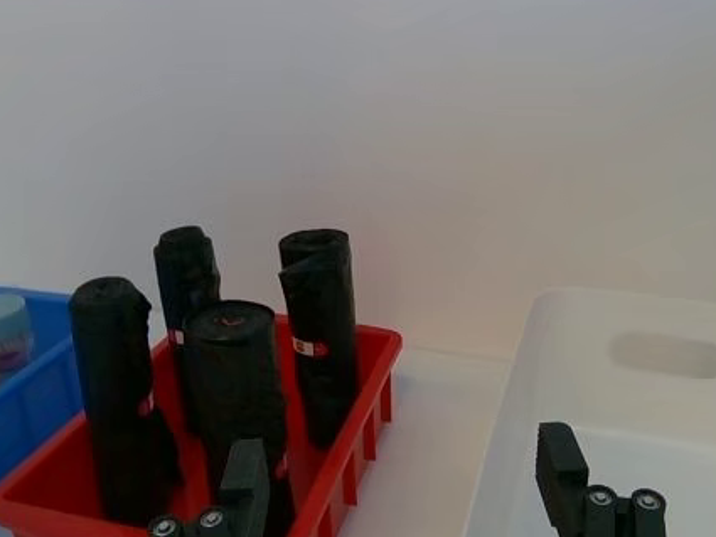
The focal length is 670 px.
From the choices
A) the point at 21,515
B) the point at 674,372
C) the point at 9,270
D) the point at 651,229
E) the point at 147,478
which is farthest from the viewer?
the point at 9,270

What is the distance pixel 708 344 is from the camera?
0.447 metres

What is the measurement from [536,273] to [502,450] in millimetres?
229

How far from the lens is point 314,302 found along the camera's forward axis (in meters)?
0.439

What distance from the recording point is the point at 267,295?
26.10 inches

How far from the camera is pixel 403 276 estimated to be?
23.78 inches

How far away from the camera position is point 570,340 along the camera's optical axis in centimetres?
47.8

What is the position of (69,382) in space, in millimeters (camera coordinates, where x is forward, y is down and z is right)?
(522, 88, -221)

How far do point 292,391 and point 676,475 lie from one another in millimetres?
291

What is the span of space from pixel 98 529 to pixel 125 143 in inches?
15.84

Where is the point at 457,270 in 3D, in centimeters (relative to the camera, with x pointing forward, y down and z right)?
(58.4, 0.1, 8.8)

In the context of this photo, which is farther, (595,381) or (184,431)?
(184,431)

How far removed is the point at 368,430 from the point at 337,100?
0.270m

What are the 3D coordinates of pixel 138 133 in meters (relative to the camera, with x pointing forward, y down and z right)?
(0.632, -0.128, -0.207)

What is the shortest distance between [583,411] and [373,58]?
0.322 m

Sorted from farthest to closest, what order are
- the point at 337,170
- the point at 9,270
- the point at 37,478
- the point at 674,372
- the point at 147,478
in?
1. the point at 9,270
2. the point at 337,170
3. the point at 674,372
4. the point at 147,478
5. the point at 37,478

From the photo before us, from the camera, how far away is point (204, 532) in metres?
0.143

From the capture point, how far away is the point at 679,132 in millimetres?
476

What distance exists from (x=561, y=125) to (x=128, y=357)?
1.149 feet

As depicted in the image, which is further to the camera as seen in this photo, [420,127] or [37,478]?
[420,127]

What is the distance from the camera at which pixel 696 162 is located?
48.1 centimetres

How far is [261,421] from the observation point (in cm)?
34.6

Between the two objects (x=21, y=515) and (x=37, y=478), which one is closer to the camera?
(x=21, y=515)
